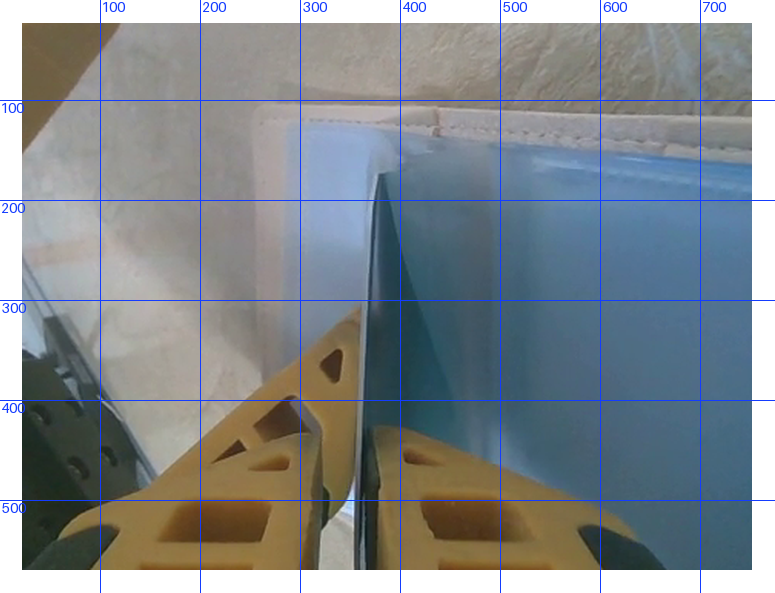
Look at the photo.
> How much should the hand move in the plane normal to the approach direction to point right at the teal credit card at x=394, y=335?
The end effector points straight at the teal credit card at x=394, y=335 after shifting 1 centimeter to the right and 0 centimeters up.
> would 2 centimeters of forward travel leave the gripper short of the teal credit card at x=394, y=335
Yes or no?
Yes
